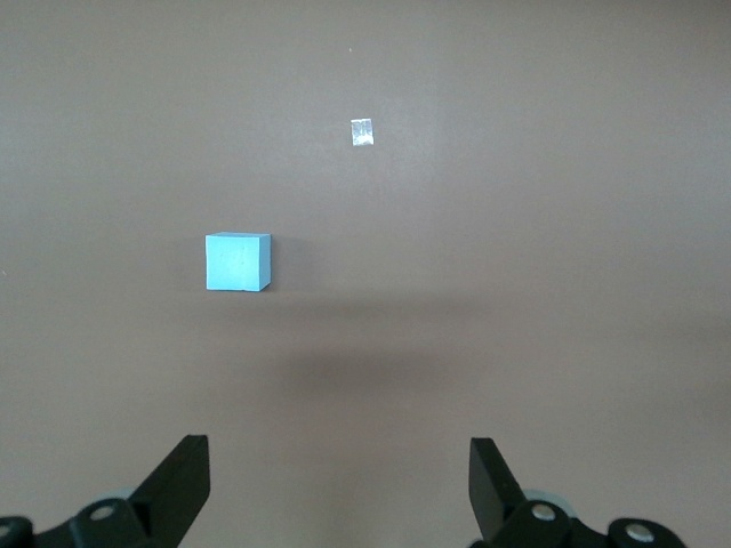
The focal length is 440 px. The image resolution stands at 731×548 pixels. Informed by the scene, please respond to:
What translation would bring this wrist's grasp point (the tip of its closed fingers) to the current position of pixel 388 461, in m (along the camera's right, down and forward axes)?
(0.037, 0.187, 0.437)

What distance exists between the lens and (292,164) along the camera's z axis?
0.527 meters

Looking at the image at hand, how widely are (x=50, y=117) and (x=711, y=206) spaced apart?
80.0 cm

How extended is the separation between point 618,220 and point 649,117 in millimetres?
125

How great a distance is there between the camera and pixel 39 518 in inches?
24.16

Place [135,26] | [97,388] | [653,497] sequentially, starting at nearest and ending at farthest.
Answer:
[135,26]
[97,388]
[653,497]

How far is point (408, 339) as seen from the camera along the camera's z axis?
0.569 m

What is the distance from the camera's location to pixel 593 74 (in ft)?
1.673

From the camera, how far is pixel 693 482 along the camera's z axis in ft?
2.009

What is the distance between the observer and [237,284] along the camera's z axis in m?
0.500

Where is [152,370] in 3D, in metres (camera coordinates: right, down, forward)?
(-0.283, 0.120, 0.575)

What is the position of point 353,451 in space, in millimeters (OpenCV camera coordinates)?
(-21, 234, 598)

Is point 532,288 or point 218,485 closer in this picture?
point 532,288

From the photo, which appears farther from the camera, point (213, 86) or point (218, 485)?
point (218, 485)

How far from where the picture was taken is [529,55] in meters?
0.506

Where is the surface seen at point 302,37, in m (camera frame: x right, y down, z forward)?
(-0.076, -0.275, 0.500)

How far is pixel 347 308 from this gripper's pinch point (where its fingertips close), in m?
0.398

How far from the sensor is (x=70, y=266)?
21.56 inches

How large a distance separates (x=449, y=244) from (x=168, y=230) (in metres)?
0.345

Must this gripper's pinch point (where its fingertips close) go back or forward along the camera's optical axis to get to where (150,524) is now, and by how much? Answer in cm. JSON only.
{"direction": "back", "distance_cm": 5.2}

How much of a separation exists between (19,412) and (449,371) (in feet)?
1.878

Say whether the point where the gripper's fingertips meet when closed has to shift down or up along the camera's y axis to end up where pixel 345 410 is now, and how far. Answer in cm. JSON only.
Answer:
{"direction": "down", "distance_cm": 11.2}

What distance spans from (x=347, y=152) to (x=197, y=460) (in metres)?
0.438

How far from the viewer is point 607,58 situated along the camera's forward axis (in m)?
0.507

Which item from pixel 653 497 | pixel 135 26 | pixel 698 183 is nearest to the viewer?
pixel 135 26

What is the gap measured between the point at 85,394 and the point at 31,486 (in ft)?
0.531
